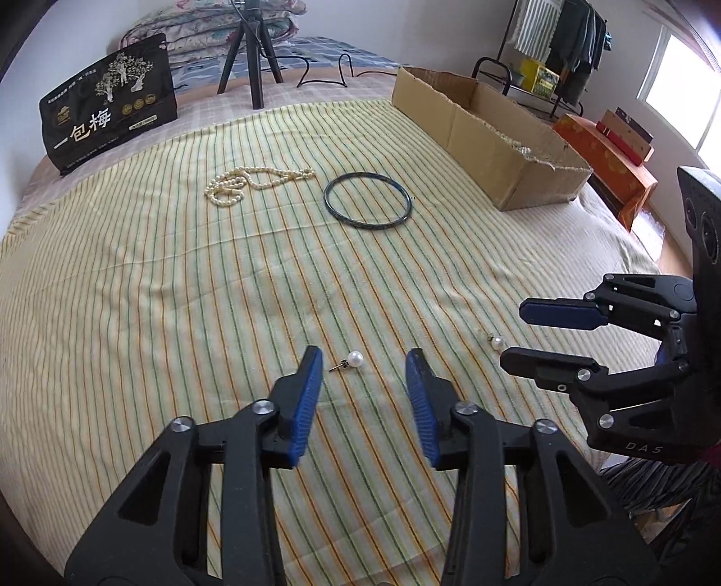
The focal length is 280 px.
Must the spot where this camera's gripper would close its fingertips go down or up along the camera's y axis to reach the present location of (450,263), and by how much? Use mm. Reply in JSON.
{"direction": "up", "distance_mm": 50}

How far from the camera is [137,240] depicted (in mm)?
162

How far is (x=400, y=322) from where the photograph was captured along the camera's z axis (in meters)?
0.158

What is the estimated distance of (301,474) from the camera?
10.6cm

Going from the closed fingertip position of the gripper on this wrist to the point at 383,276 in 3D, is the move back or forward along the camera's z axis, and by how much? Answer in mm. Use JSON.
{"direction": "forward", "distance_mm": 43}

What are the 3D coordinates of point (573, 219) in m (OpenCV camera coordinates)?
(0.253, -0.078, 0.255)

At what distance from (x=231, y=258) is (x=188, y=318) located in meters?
0.048

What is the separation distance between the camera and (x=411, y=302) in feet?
0.546

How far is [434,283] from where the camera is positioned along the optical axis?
17.7 cm

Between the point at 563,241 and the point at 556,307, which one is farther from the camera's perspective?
the point at 563,241

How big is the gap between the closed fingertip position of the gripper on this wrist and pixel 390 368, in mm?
21

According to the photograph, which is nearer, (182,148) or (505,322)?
(505,322)

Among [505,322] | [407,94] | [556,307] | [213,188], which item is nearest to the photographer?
[556,307]

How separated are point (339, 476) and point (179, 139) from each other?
14.24 inches

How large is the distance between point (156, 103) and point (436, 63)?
80.05 inches

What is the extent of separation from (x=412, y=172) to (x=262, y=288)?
0.172m

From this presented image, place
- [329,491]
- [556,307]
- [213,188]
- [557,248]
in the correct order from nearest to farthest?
1. [329,491]
2. [556,307]
3. [213,188]
4. [557,248]

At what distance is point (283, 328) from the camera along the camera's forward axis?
0.147 metres

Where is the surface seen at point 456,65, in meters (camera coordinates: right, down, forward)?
(0.727, -1.686, 1.550)

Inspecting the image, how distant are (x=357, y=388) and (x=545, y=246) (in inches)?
8.40

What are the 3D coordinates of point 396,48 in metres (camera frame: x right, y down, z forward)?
(0.232, -1.565, 1.333)

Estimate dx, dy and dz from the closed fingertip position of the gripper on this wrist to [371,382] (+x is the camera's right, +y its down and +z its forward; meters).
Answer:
(0.006, 0.015, 0.006)

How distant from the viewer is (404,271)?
17.8 cm

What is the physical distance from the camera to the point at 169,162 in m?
0.218

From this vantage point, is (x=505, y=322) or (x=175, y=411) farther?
(x=505, y=322)

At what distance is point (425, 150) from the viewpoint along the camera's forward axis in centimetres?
27.3

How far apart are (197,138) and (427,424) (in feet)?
1.151
